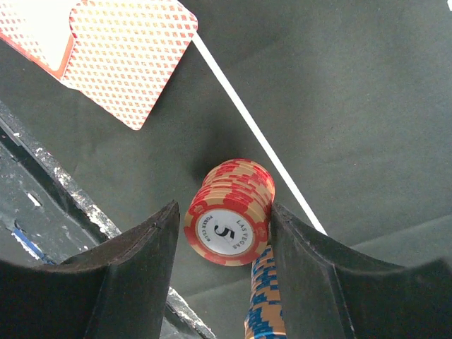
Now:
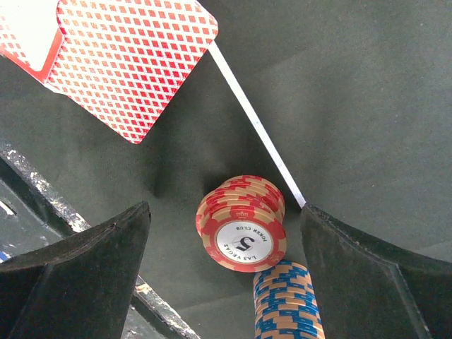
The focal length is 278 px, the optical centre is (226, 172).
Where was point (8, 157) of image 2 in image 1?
[36, 154]
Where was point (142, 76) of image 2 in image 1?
[138, 69]
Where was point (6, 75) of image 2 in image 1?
[34, 79]
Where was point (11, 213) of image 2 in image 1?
[38, 205]
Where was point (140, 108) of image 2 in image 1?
[139, 97]
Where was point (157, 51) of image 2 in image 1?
[149, 47]
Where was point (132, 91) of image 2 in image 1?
[131, 83]
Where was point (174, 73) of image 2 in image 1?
[164, 64]
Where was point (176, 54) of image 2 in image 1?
[164, 48]
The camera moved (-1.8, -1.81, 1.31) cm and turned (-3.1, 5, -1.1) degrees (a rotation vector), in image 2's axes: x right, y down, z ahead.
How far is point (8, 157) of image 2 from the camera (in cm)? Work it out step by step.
Same point in image 1: (36, 154)
Lens distortion: small
Without the rotation = (36, 154) rotated by (3.1, -5, 1.1) degrees = (-3, 133)
Disparity in y = 133 - 157 = -24 px
Pixels from centre = 133 - 172 = -39 px
Depth = (focal length * move down - pixels from centre * move ahead) / disparity = (278 * (-1.81) - (-39) * 1.31) / (-24) = (-503.18 - (-51.09)) / (-24) = -452.09 / (-24) = 18.8 cm
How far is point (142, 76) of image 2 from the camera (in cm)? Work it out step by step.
Same point in image 1: (138, 69)
Lens distortion: small
Without the rotation = (138, 69) rotated by (3.1, -5, 1.1) degrees = (110, 46)
Disparity in x = 110 - 142 = -32 px
Pixels from centre = 110 - 226 = -116 px
Depth = (focal length * move right - pixels from centre * move ahead) / disparity = (278 * (-1.8) - (-116) * 1.31) / (-32) = (-500.4 - (-151.96)) / (-32) = -348.44 / (-32) = 10.9 cm
